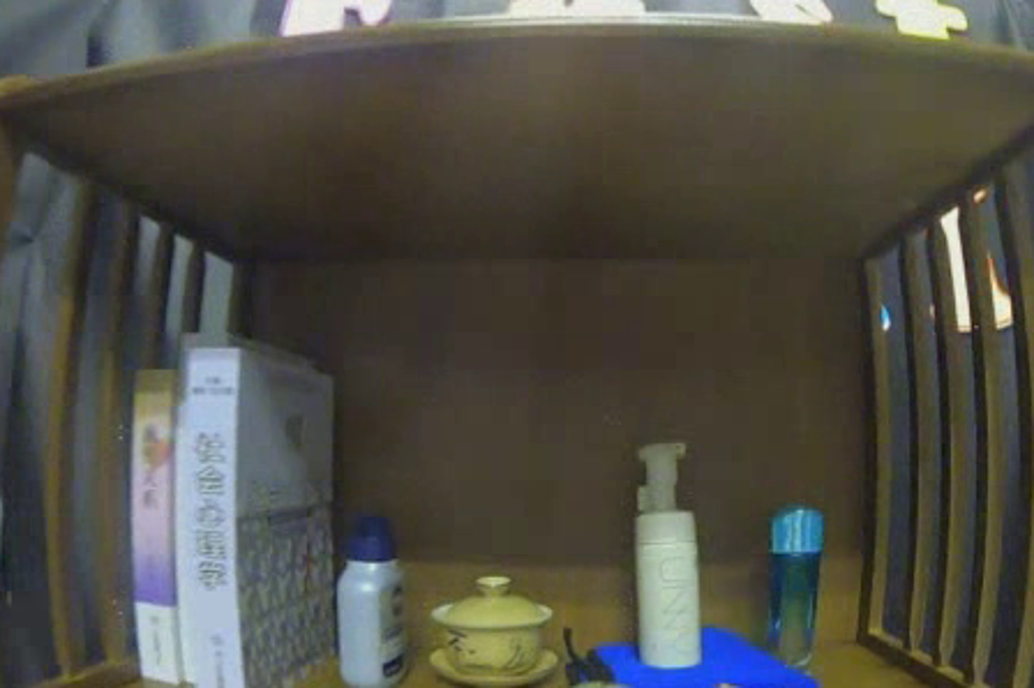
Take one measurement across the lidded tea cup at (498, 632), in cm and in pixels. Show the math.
True size ≈ 8.3 cm
Endpoints: (430, 632), (555, 632)
Size in pixels = 555 - 430 = 125 px
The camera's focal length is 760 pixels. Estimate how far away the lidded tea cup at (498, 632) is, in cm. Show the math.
Distance from the camera = focal length · true size / size in pixels = 760 · 8.3 / 125 = 50.5 cm
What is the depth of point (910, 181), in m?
0.41
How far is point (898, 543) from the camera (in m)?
0.51
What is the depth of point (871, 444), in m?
0.56
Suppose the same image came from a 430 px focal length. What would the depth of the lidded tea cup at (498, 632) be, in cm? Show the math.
Distance from the camera = focal length · true size / size in pixels = 430 · 8.3 / 125 = 28.6 cm
